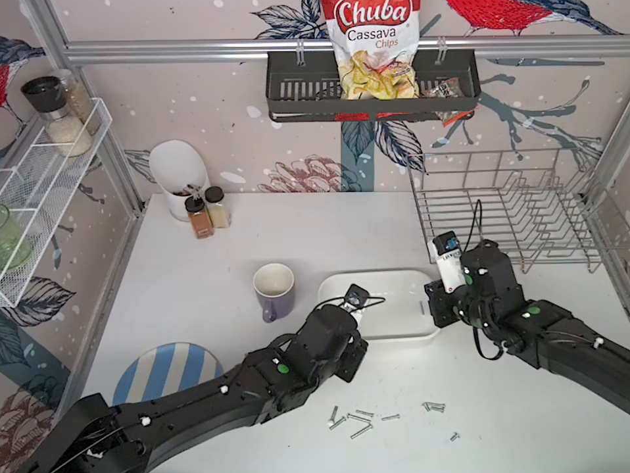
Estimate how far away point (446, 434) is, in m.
0.861
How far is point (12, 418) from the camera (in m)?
0.825
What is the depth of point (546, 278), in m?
1.080
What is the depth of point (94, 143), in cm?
89.6
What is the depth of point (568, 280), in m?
1.081
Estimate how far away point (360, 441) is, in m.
0.855
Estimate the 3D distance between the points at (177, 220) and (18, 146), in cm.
41.0
